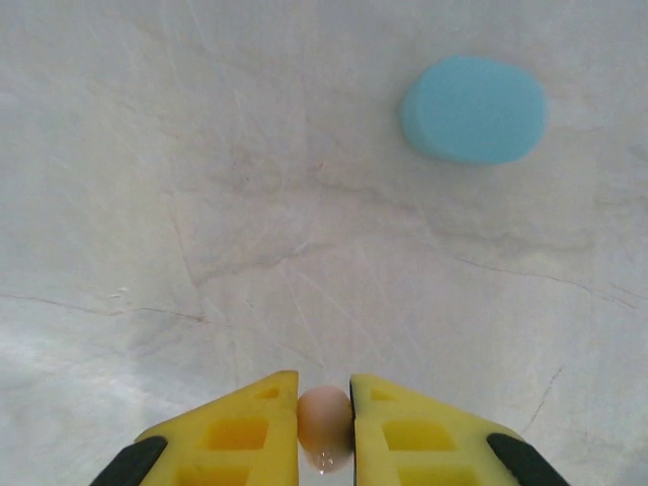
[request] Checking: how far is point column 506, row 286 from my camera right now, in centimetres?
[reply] roughly 20.3 centimetres
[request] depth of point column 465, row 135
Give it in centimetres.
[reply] roughly 16.4 centimetres
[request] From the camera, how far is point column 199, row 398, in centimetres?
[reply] roughly 18.5 centimetres
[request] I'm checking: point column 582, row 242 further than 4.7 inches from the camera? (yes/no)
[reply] yes
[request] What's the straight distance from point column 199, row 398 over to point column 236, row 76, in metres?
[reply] roughly 0.146 metres
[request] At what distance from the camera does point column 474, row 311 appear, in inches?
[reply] roughly 7.9 inches
